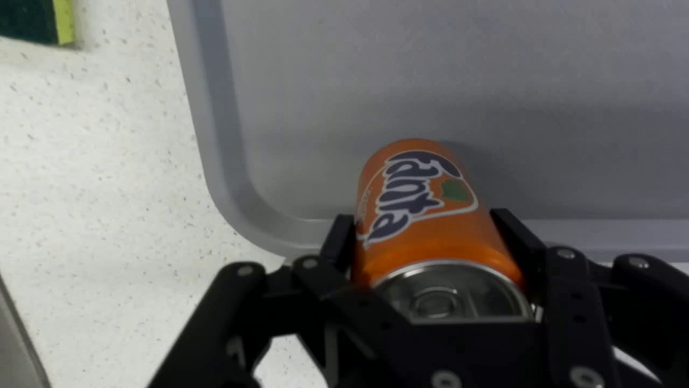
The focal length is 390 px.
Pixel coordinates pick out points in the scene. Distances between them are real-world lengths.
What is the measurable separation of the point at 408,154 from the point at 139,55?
15.3 centimetres

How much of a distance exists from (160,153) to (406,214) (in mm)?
167

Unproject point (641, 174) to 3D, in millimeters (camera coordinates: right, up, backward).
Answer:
(168, 8, -225)

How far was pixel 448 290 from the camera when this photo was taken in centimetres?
12.3

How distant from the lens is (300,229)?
24.5 cm

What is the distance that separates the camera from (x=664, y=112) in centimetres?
20.8

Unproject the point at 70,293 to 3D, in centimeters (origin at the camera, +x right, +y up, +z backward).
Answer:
(-20.5, -7.6, -28.9)

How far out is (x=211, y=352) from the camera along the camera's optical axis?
0.085 meters

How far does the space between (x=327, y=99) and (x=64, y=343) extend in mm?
293

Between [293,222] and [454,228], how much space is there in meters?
0.136

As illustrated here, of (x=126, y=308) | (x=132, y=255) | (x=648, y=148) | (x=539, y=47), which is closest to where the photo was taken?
(x=539, y=47)

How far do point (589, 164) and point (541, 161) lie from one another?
27mm

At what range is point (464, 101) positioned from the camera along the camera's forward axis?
21.1 centimetres

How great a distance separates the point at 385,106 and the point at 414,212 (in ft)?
0.298

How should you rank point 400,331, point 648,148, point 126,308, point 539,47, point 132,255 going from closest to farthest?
point 400,331, point 539,47, point 648,148, point 132,255, point 126,308

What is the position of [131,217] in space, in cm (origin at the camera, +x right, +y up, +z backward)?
(-14.2, -1.8, -25.7)

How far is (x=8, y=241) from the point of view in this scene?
0.270 meters

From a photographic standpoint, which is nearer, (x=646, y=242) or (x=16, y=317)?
(x=646, y=242)

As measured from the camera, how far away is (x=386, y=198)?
0.156 meters

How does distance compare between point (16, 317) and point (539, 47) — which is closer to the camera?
point (539, 47)

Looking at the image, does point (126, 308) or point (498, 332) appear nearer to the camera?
point (498, 332)

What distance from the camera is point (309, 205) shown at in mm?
244

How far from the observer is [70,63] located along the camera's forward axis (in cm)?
21.4
